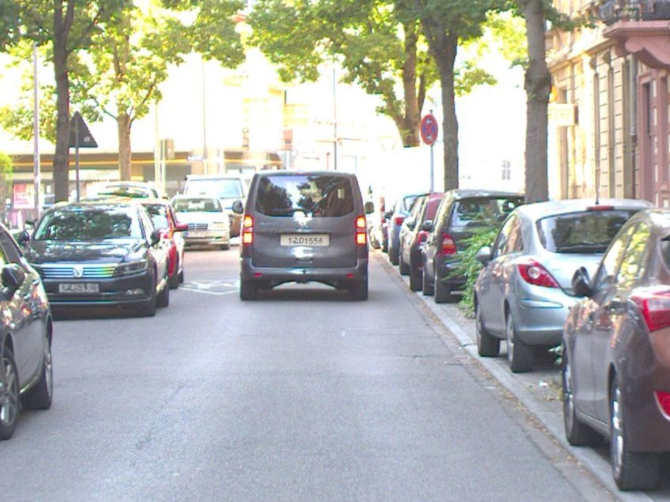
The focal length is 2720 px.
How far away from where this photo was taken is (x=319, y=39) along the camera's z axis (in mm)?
69865

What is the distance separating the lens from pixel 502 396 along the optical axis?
20.9m

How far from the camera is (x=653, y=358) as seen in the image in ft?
44.2

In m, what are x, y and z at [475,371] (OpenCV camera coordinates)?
(1.24, 1.05, 23.90)

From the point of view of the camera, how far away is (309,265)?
38334mm

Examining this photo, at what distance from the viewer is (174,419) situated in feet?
60.9

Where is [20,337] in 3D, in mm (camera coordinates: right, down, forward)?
(-1971, 536, 17037)

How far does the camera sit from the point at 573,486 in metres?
14.4

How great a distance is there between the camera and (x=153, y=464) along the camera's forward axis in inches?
612

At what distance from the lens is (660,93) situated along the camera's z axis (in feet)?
175

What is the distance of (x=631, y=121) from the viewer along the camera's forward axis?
194ft
